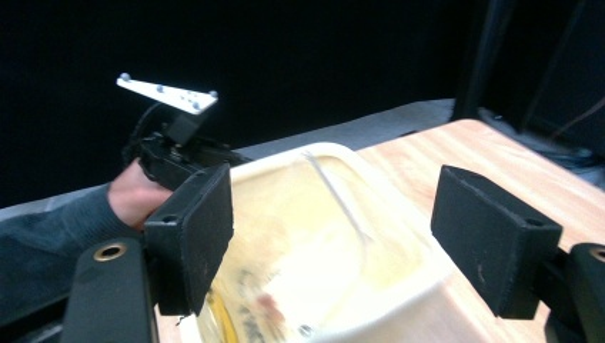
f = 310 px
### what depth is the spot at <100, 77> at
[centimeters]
Around 88.7 cm.

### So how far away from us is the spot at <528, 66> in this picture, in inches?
About 48.3 in from the camera.

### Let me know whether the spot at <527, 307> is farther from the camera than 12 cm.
No.

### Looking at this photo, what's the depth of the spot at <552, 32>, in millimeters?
Its depth is about 1132 mm.

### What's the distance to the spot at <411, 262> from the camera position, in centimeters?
Depth: 21.0 cm.

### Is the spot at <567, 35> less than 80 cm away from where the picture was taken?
No.

